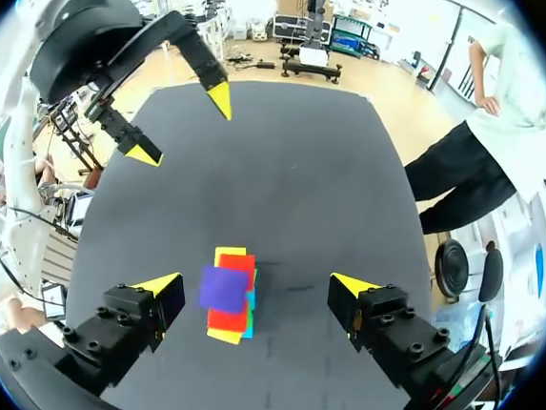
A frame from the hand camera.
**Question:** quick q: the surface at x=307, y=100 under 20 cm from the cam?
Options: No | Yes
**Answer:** No

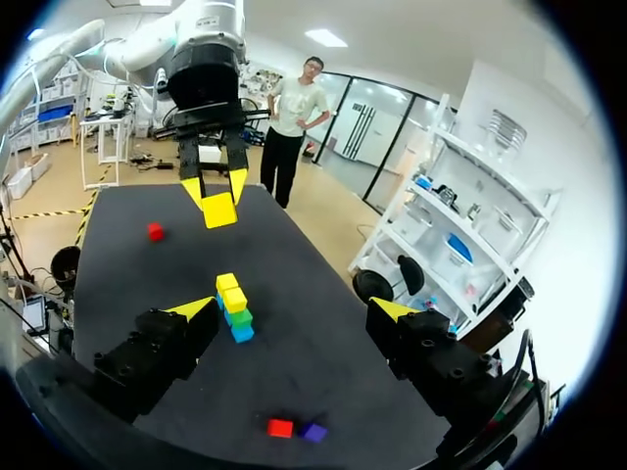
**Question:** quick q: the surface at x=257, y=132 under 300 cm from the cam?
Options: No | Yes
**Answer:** No

